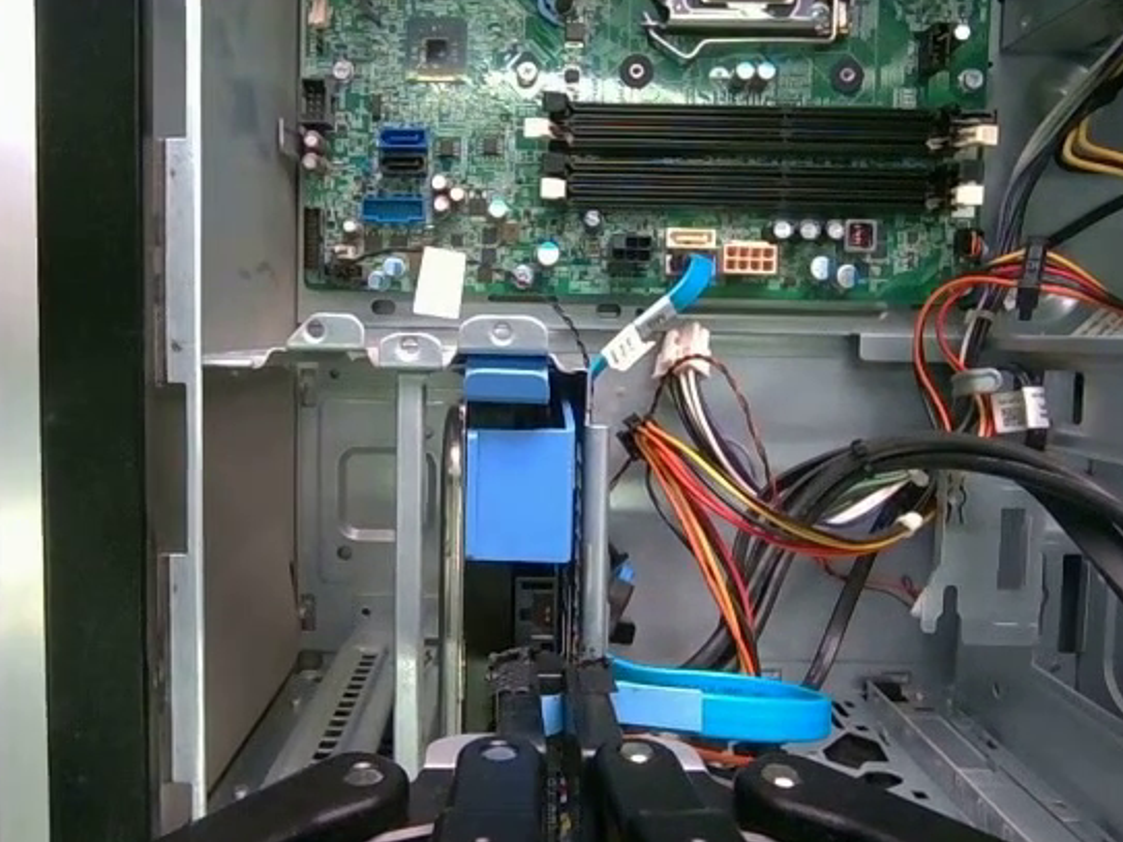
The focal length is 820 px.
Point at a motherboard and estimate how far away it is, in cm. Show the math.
Position in the image: (580, 81)
Endpoints: (303, 80), (986, 89)
Span in pixels = √((986 − 303)² + (89 − 80)²) = 683 px
Physical span ≈ 24.8 cm
Depth = focal length × physical span ÷ span in pixels = 820 × 24.8 ÷ 683 = 29.8 cm
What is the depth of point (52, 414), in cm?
14.7
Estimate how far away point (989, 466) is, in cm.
23.5
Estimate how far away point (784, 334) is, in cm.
31.0
